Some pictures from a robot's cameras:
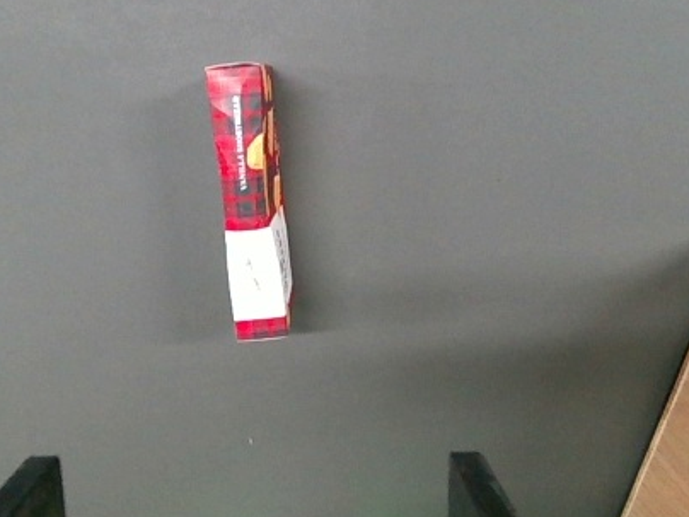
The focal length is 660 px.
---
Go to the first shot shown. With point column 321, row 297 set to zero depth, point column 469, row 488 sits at -49.2 centimeters.
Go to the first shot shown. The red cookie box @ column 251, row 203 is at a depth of 49.0 centimeters.
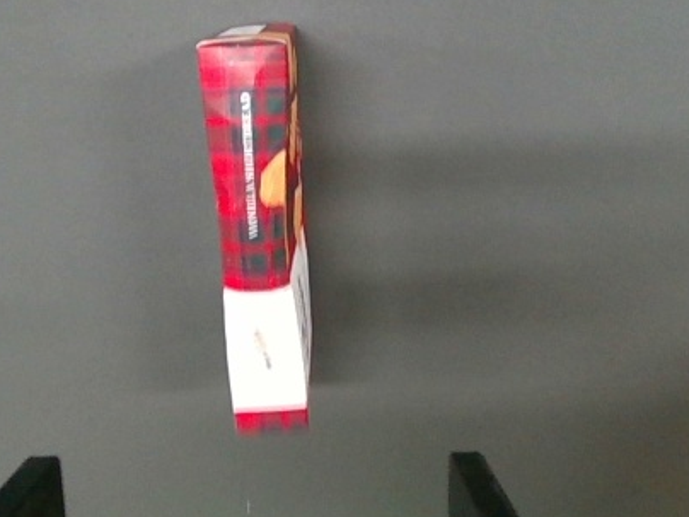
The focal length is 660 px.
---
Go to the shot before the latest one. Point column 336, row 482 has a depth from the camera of 67.3 centimeters.
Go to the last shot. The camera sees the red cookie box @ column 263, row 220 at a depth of 31.3 centimeters.
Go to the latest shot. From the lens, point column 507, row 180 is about 42.5 centimeters away.
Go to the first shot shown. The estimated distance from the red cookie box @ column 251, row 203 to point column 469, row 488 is 38.1 centimeters.
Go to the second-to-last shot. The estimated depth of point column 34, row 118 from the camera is 56.2 centimeters.
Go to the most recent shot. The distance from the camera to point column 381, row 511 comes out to 52.5 centimeters.
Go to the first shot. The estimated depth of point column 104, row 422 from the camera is 64.1 centimeters.
